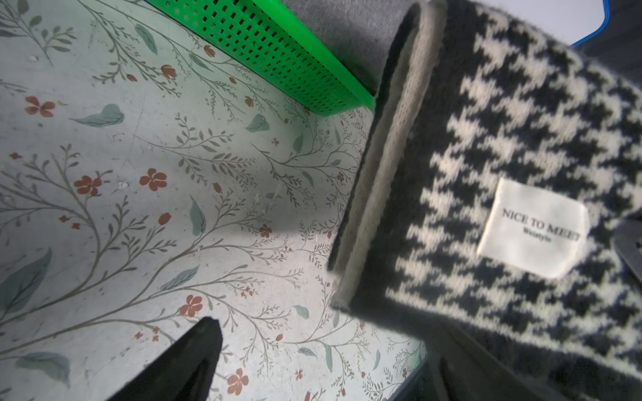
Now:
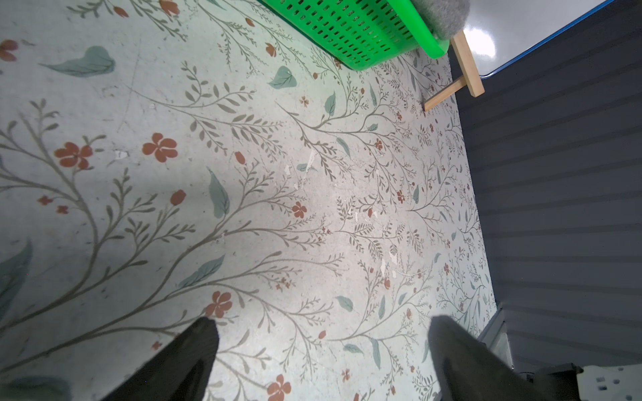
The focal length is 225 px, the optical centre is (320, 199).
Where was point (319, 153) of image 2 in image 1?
[286, 184]
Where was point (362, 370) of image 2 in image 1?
[315, 371]
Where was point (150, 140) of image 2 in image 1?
[146, 174]
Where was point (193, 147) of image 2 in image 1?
[180, 179]
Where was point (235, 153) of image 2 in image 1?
[213, 184]
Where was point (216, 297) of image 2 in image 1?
[189, 300]
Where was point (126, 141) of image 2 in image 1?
[127, 174]
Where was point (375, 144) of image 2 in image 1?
[337, 177]
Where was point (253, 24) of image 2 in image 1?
[235, 82]
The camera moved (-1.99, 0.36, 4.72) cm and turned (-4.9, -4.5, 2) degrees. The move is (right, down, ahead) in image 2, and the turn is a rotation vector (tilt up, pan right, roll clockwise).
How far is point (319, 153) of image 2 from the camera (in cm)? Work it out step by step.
Same point in image 1: (286, 184)
Lens distortion: small
Without the rotation = (286, 184) rotated by (4.9, 4.5, -2) degrees = (303, 166)
Disparity in x = 303 − 319 = -16 px
Pixels from centre = 303 − 320 = -17 px
Depth = (focal length × move right − pixels from centre × move ahead) ÷ disparity = (225 × (-1.99) − (-17) × 4.72) ÷ (-16) = (-447.75 − (-80.24)) ÷ (-16) = -367.51 ÷ (-16) = 23.0 cm
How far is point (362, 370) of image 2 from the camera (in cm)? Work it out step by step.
Same point in image 1: (315, 371)
Lens distortion: small, but non-square pixels can throw off triangulation
Estimated depth ≈ 21.2 cm
